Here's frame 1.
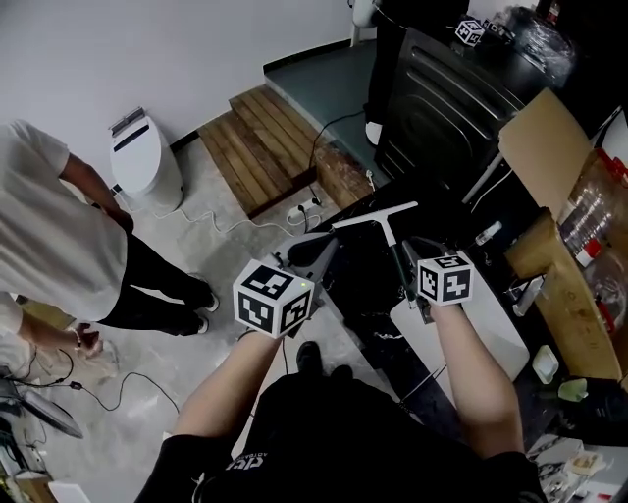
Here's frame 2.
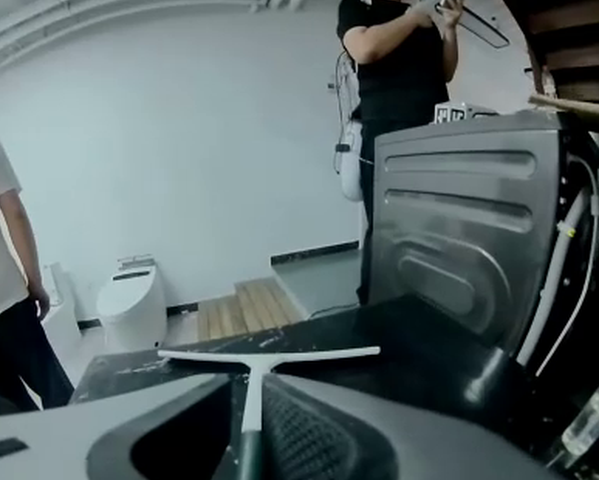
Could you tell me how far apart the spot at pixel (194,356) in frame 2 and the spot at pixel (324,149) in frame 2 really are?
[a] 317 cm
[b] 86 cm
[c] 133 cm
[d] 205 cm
[d] 205 cm

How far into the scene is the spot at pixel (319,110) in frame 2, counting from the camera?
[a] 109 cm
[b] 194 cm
[b] 194 cm

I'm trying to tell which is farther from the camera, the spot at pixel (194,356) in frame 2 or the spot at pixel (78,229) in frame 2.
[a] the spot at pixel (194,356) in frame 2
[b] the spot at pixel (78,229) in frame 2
[b] the spot at pixel (78,229) in frame 2

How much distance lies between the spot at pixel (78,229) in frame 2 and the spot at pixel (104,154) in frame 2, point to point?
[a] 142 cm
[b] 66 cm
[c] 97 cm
[b] 66 cm

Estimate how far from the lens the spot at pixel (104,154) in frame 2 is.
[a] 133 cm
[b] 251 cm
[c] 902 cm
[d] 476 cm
[a] 133 cm

